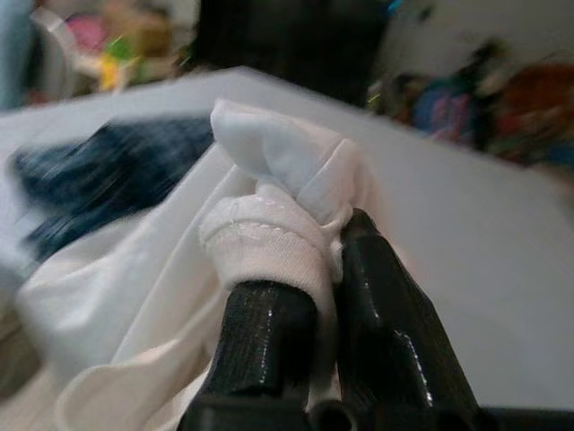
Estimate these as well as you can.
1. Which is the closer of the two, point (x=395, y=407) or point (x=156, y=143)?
Point (x=395, y=407)
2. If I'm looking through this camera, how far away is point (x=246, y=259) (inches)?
~2.6 inches
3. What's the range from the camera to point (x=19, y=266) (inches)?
~9.6 inches
